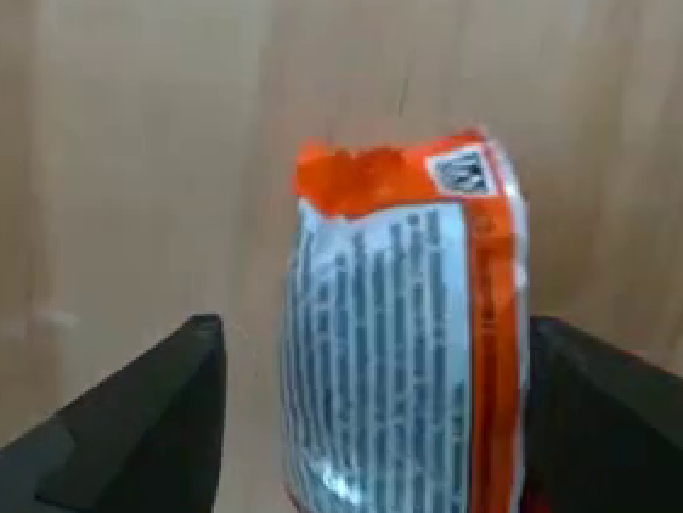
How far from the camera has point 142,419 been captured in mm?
74

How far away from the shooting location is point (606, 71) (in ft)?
0.373

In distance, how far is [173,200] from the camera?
126 millimetres

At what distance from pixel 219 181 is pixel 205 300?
0.067 feet

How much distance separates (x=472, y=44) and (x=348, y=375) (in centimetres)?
5.1

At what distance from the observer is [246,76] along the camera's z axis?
0.119 metres

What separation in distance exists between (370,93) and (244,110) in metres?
0.020

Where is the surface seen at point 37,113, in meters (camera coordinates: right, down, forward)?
(-0.049, -0.023, 0.124)

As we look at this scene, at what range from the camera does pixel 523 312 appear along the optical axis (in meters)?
0.103

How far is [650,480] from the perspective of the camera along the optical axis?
0.076 meters

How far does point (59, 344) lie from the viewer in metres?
0.136

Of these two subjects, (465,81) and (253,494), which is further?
(253,494)

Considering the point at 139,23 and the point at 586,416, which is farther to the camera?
the point at 139,23

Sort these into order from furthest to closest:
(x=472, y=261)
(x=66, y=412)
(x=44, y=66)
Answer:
(x=44, y=66) > (x=472, y=261) > (x=66, y=412)

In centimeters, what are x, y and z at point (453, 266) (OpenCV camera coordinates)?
(1.4, 0.1, 10.0)

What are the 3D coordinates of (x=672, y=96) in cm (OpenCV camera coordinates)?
(4.7, -2.3, 11.4)

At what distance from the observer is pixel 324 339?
0.343ft

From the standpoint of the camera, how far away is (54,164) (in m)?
0.127

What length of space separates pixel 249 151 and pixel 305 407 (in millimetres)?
41

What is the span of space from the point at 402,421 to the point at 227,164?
0.048 m

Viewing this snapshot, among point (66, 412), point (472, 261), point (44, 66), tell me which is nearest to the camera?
point (66, 412)

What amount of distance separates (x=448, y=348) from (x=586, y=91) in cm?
4.4
